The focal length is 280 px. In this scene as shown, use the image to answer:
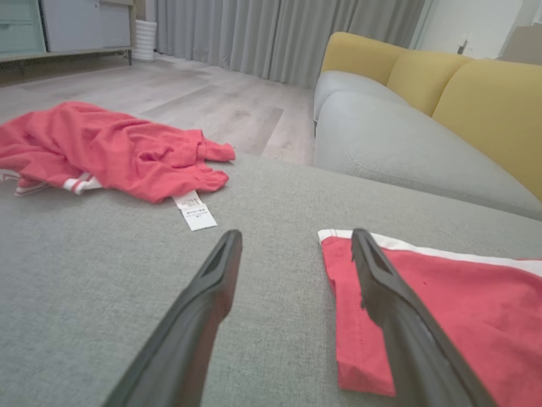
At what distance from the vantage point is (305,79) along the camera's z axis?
3.547 m

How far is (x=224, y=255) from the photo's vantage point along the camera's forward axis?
9.0cm

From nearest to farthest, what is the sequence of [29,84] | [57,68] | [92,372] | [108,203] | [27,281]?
1. [92,372]
2. [27,281]
3. [108,203]
4. [29,84]
5. [57,68]

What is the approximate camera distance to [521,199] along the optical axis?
0.619 m

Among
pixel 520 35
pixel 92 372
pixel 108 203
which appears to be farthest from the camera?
pixel 520 35

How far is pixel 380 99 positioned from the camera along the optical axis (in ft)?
4.482

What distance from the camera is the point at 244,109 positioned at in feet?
6.986

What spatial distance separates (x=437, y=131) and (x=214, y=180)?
100.5 centimetres

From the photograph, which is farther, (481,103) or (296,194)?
(481,103)

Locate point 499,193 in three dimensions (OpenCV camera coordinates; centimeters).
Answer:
(55.8, -2.7, 61.8)

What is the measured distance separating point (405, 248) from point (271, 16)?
3.753 m

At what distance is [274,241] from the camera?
26.7 centimetres

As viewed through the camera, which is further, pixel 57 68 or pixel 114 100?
pixel 57 68

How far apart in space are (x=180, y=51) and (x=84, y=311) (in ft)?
13.479

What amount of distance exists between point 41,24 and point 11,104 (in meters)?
0.645

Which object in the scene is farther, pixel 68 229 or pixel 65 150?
pixel 65 150

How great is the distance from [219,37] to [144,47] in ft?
3.184

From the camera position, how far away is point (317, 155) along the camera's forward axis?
1.130 meters

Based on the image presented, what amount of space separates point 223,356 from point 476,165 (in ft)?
2.711

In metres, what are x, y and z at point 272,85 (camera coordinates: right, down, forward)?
(0.031, -1.368, 3.265)

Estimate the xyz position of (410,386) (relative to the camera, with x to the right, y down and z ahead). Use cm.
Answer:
(3.1, 4.1, 5.6)

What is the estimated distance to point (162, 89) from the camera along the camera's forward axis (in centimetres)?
216.2

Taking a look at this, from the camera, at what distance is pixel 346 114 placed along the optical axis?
1018 millimetres
